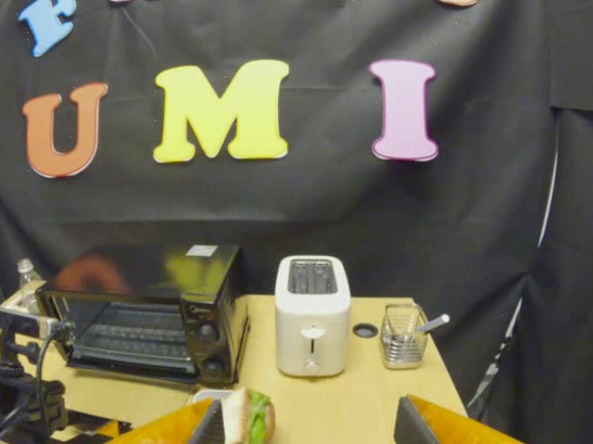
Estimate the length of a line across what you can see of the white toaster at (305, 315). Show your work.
True size ≈ 10.7 cm
Edges: (276, 315), (349, 315)
Size in pixels = 349 - 276 = 73 px
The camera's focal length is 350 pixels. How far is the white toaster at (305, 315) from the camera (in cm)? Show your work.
Depth = focal length * true size / size in pixels = 350 * 10.7 / 73 = 51.3 cm
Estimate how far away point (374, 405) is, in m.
0.479
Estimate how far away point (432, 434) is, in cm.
10.2
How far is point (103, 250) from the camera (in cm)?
62.1
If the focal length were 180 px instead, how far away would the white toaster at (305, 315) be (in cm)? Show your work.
Depth = focal length * true size / size in pixels = 180 * 10.7 / 73 = 26.4 cm
